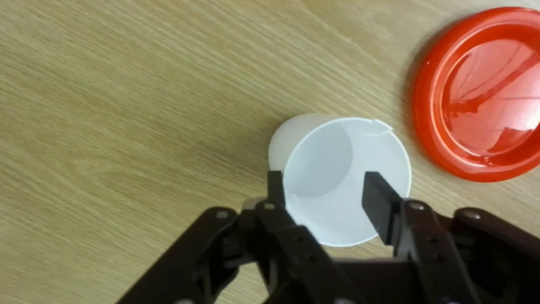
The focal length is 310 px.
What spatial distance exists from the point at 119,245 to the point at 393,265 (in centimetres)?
23.2

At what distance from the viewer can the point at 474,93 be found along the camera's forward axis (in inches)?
9.60

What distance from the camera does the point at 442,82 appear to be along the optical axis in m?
0.236

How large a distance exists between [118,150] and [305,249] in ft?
0.646

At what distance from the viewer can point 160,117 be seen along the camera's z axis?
0.236 meters

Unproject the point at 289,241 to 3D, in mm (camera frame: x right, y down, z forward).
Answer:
(6, 27, 95)

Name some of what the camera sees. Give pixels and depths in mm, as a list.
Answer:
- mug (320,156): 234 mm
- plate (489,97): 246 mm

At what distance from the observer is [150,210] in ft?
0.826

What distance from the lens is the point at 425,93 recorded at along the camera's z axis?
0.237 metres

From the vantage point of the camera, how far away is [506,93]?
24.6 cm

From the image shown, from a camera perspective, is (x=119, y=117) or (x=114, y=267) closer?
(x=119, y=117)

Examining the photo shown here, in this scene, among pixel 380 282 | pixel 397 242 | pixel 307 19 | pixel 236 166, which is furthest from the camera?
pixel 236 166

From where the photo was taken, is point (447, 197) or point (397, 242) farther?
point (447, 197)

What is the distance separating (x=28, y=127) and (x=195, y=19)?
0.487ft

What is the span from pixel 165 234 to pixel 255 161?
0.097 meters

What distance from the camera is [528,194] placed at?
0.885 ft

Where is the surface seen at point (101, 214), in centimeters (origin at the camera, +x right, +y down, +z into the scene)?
(-13.6, 4.9, 25.0)

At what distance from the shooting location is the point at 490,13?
8.99 inches
